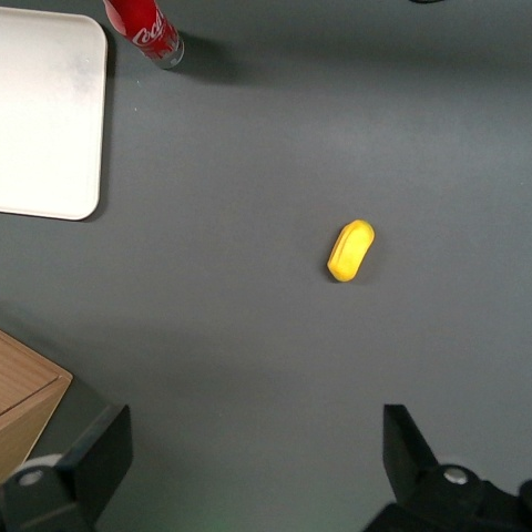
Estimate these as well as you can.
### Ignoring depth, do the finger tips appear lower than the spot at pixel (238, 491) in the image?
no

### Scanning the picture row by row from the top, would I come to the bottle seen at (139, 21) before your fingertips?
yes

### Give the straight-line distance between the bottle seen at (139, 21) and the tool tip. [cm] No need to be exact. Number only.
45

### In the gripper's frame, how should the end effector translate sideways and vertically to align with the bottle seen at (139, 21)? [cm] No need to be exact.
left: 14, then up: 27

